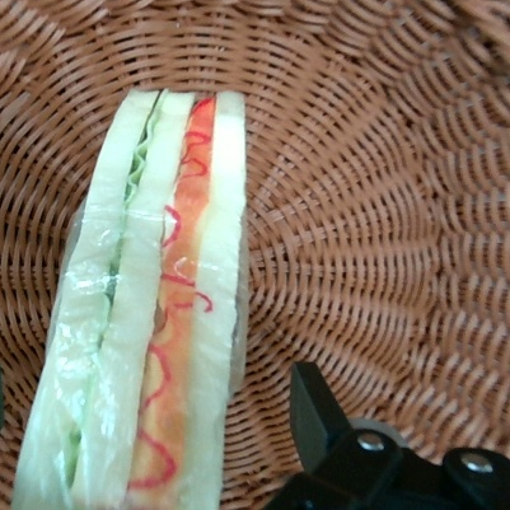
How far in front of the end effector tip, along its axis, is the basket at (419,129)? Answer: 6.1 cm.
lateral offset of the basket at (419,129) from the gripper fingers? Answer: 11.3 cm to the right.
